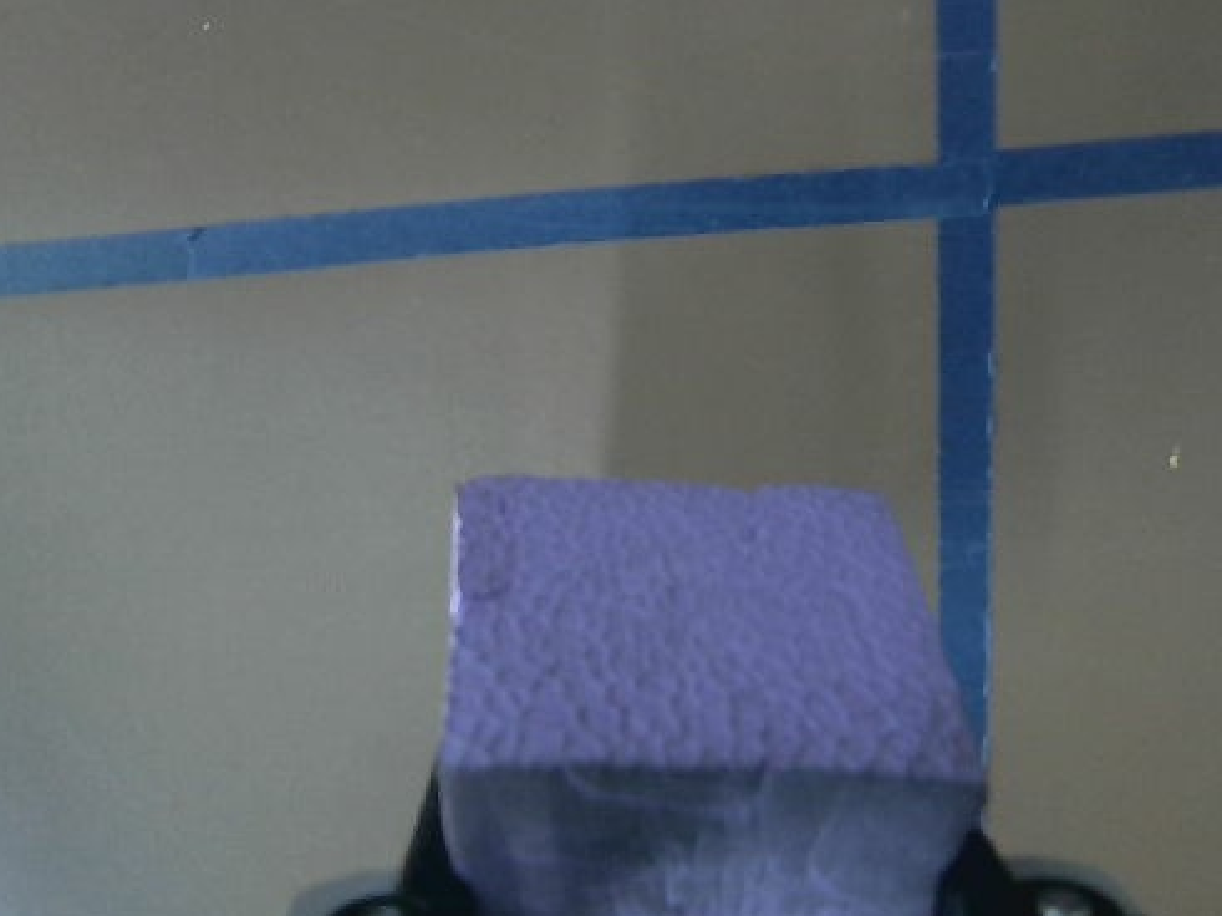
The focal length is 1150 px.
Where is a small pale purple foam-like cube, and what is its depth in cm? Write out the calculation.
Position in the image: (710, 757)
Edge pixels: (446, 724), (964, 724)
Size in pixels = 964 - 446 = 518 px
Actual size ≈ 5.6 cm
Depth = focal length * actual size / size in pixels = 1150 * 5.6 / 518 = 12.4 cm
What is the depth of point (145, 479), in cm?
23.5
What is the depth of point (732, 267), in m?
0.211
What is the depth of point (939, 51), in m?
0.196
